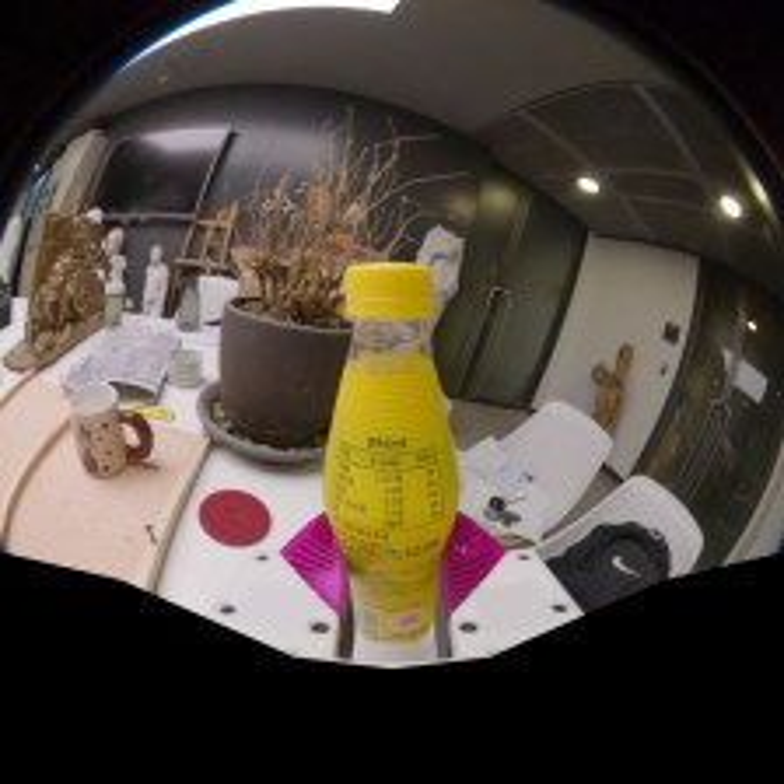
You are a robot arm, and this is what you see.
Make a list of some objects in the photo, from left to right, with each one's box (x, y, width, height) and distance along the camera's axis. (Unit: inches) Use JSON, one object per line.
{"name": "white figurine", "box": [144, 245, 24, 73], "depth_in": 67.8}
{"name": "red round coaster", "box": [200, 490, 70, 56], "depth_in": 11.9}
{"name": "white chair", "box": [200, 276, 38, 53], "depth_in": 61.2}
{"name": "dark plant pot", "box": [220, 301, 134, 147], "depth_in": 15.3}
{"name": "white figurine", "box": [416, 224, 50, 98], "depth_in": 80.0}
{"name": "white chair", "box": [500, 402, 112, 130], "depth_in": 40.0}

